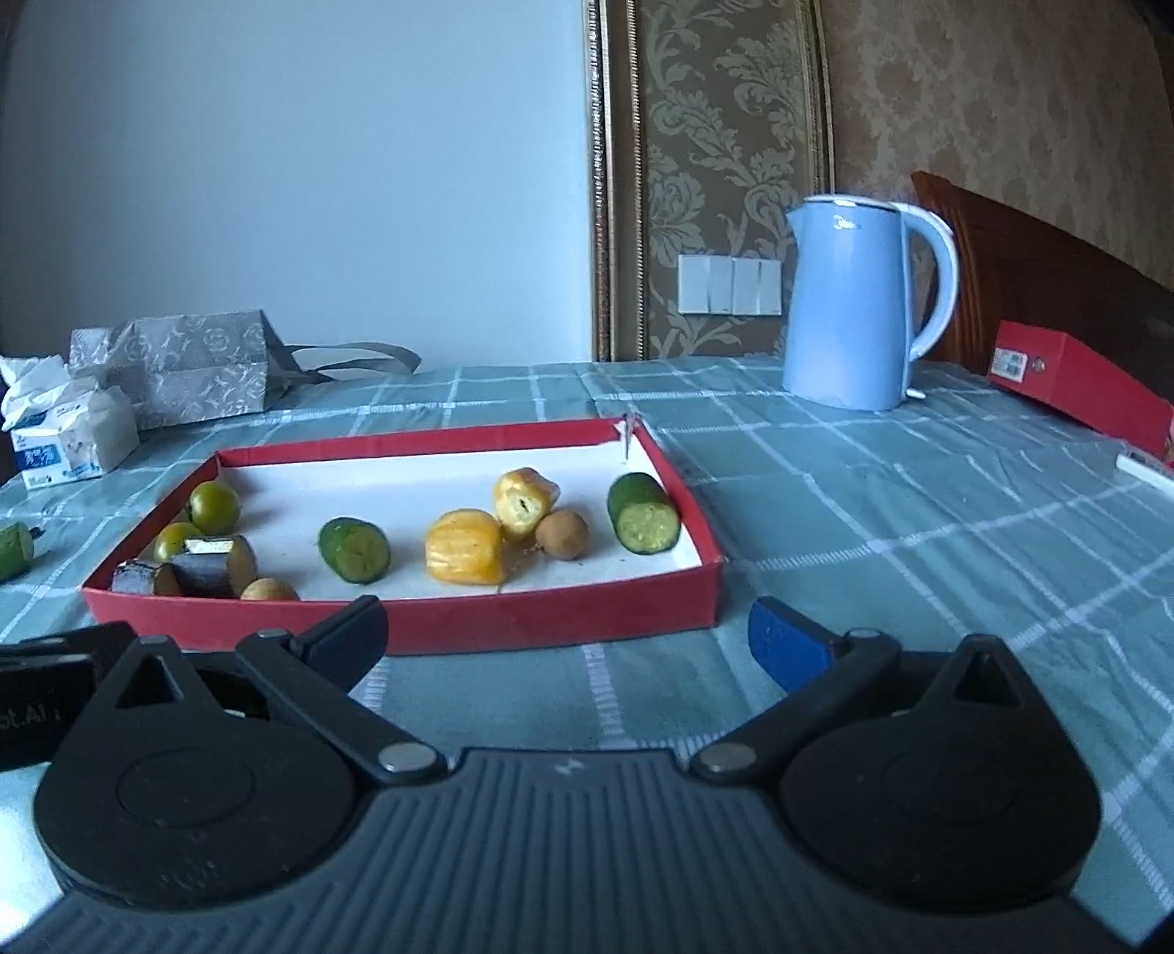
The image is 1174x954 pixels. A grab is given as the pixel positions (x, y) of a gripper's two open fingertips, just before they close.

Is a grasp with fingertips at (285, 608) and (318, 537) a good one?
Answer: No

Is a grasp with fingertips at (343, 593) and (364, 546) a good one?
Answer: Yes

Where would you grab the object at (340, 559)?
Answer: [[313, 582], [406, 550]]

